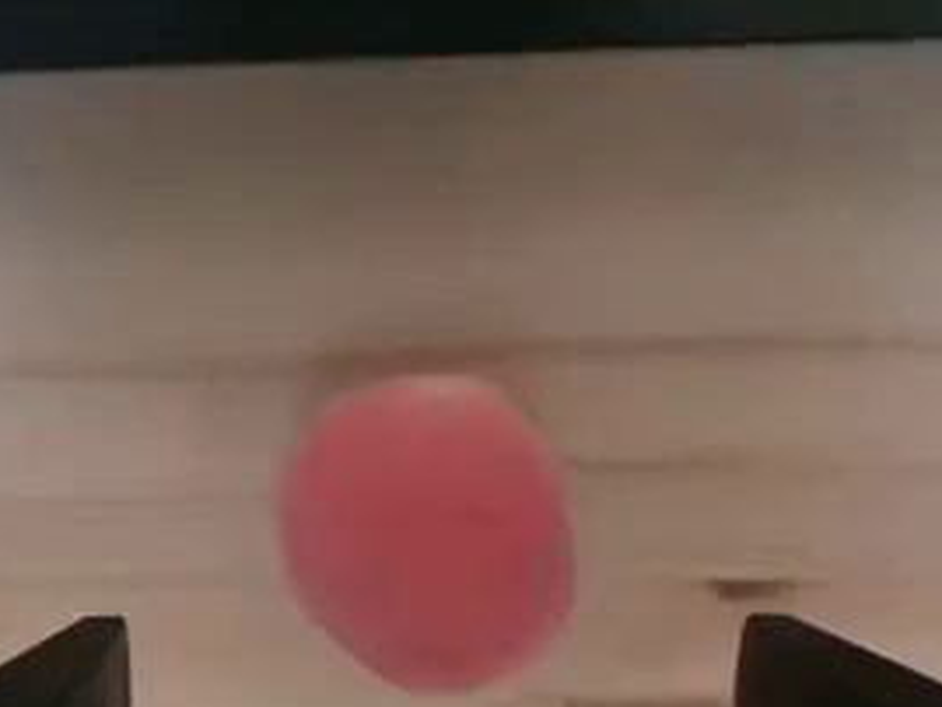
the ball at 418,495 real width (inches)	1.2
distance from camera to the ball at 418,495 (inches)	4.7
